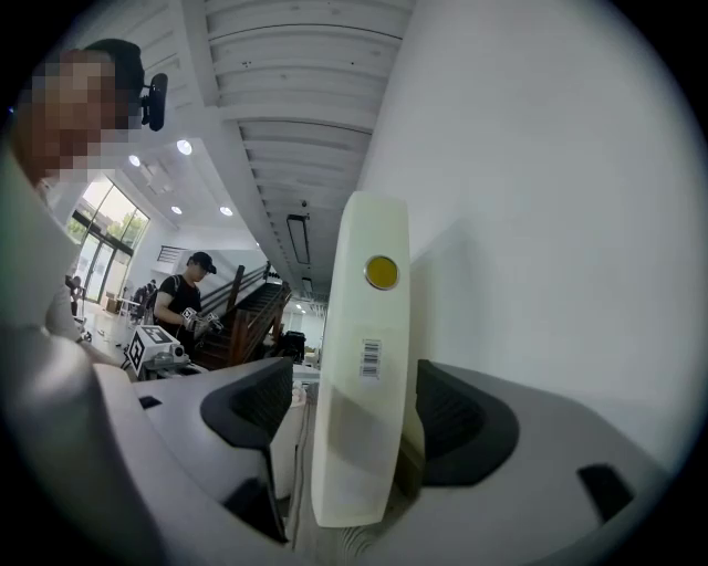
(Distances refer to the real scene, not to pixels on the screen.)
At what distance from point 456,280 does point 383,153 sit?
648 mm

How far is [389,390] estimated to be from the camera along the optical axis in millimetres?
100

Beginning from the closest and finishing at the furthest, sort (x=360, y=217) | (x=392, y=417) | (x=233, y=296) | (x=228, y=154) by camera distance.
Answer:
(x=392, y=417) < (x=360, y=217) < (x=228, y=154) < (x=233, y=296)

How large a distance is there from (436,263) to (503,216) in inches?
3.77

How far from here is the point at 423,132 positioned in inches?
9.44

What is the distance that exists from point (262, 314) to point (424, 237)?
3.407 m

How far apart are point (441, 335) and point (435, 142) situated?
0.278 meters

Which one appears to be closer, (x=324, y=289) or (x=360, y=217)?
(x=360, y=217)

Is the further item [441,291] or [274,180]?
[274,180]

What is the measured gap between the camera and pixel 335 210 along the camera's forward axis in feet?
6.668

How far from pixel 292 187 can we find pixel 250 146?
0.625 metres

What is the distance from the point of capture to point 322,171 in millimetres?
1485

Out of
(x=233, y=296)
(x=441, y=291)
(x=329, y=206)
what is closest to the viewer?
(x=441, y=291)

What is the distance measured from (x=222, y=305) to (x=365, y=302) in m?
5.029

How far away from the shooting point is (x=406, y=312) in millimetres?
125

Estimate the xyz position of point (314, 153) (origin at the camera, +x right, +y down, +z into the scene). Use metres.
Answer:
(-0.346, -1.142, 1.278)

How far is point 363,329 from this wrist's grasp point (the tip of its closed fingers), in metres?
0.024

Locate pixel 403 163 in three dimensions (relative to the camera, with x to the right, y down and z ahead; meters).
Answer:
(0.116, -0.270, 0.333)

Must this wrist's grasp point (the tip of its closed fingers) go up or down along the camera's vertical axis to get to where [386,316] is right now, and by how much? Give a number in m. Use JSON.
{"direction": "up", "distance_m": 0.025}

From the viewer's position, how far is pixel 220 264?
3.465 meters

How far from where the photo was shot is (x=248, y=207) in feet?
5.586

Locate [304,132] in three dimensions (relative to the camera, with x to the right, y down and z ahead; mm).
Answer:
(-396, -1208, 1076)

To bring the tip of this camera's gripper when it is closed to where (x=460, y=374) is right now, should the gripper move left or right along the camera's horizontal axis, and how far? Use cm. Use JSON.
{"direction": "right", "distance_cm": 5.1}

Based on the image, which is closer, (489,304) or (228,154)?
(489,304)

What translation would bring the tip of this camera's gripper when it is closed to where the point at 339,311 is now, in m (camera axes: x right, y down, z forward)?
(-0.004, -0.028, 0.019)

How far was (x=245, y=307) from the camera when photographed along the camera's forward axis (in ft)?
13.579

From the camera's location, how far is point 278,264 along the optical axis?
11.388 feet
